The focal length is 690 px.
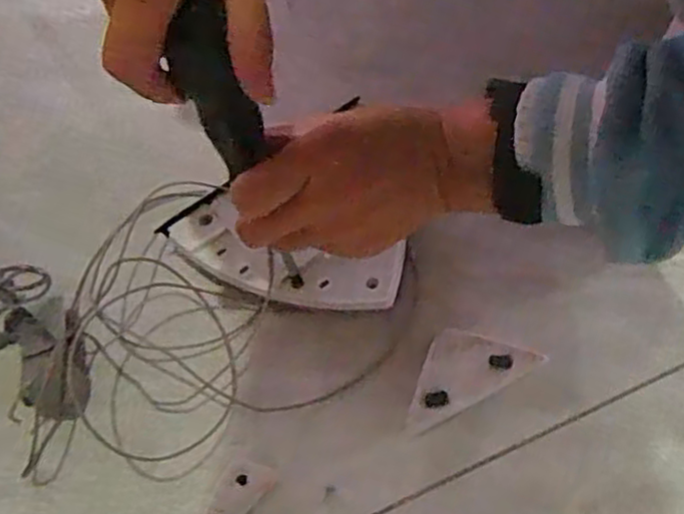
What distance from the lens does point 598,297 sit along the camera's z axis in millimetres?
412

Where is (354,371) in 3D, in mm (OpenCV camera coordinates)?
(9, 69, 422)

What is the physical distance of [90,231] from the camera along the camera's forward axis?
1.668 ft

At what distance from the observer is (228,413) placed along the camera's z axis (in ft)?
1.375

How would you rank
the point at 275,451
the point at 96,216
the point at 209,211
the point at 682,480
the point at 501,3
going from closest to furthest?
the point at 682,480 → the point at 275,451 → the point at 209,211 → the point at 96,216 → the point at 501,3

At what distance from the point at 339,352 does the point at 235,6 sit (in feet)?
0.738

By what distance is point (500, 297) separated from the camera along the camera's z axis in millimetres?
420

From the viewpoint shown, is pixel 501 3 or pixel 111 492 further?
pixel 501 3

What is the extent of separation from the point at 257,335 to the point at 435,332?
0.358ft

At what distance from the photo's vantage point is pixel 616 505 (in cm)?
35.9

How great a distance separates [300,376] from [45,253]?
0.206m

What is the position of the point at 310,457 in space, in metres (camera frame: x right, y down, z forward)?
(-0.016, 0.115, 0.403)

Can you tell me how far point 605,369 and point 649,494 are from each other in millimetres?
73

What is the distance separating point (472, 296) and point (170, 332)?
192mm

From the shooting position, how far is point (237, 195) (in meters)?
0.309

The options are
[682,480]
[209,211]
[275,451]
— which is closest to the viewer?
[682,480]

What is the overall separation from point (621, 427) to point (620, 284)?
89mm

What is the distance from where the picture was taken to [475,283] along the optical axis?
42.7 cm

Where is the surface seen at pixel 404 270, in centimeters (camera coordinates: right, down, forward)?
(4.1, 0.8, 43.5)

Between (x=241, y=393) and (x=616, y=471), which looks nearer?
(x=616, y=471)

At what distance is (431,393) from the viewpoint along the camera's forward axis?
39.9 cm

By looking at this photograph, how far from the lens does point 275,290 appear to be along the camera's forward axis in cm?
43.4

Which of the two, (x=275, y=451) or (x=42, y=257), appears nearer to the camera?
(x=275, y=451)
